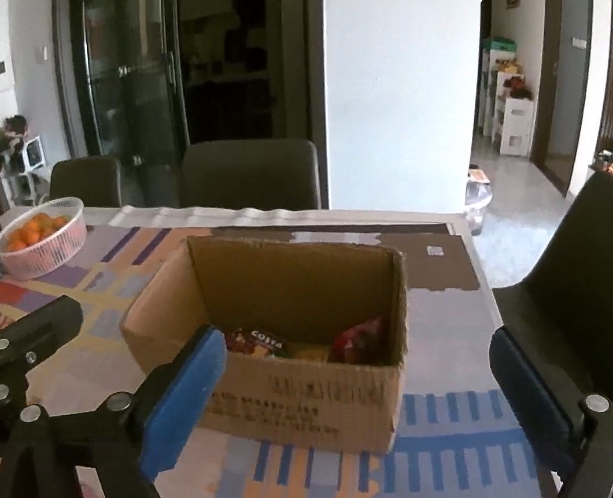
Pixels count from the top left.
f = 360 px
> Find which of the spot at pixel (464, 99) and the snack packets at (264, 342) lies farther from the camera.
spot at pixel (464, 99)
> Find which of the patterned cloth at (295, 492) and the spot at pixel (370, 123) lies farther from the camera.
spot at pixel (370, 123)
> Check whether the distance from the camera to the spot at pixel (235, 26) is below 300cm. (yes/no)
Yes.
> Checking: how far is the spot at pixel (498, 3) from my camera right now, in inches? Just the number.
124.5
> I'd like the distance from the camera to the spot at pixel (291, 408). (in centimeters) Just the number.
27.0
